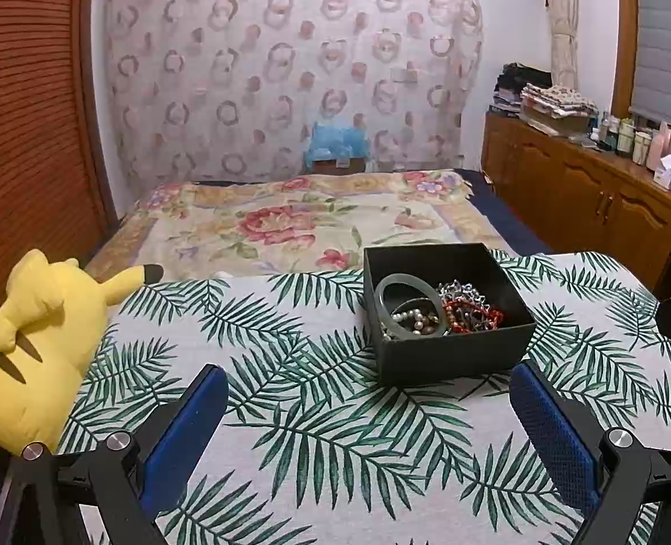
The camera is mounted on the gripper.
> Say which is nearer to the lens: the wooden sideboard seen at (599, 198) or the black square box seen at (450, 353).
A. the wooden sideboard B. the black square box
B
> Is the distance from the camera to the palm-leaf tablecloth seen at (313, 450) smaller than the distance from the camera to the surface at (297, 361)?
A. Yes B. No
A
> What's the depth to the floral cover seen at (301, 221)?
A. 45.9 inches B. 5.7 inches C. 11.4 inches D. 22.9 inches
A
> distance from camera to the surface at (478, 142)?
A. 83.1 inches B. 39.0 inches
A
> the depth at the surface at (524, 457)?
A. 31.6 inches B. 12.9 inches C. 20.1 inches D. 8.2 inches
D
